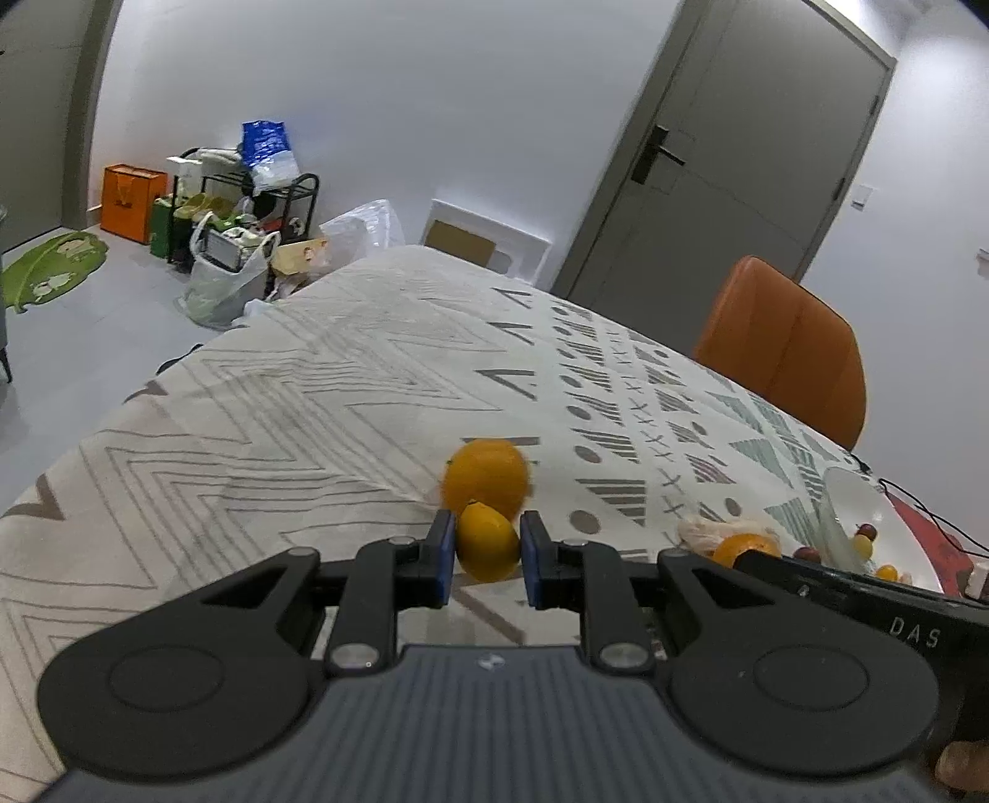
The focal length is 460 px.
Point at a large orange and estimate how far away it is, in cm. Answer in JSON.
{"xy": [489, 472], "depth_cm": 18.8}
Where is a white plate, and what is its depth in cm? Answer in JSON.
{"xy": [850, 503], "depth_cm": 34.5}
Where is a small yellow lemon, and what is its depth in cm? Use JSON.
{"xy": [486, 536], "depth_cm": 13.2}
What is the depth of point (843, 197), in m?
1.250
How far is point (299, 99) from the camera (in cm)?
138.9
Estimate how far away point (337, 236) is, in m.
1.445
